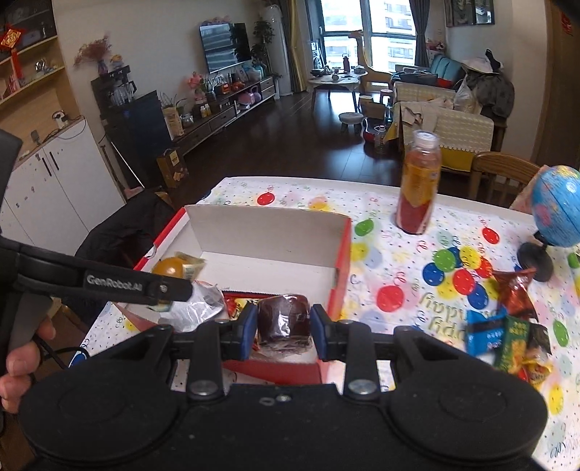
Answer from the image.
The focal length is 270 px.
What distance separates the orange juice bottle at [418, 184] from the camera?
About 39.4 centimetres
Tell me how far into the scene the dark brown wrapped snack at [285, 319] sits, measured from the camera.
About 13.6 centimetres
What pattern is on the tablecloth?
It has a print of colourful round balloon-like shapes on a white background.
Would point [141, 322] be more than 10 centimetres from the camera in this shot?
Yes
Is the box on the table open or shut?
The box is open at the top.
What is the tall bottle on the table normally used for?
Holding a drink or other liquid
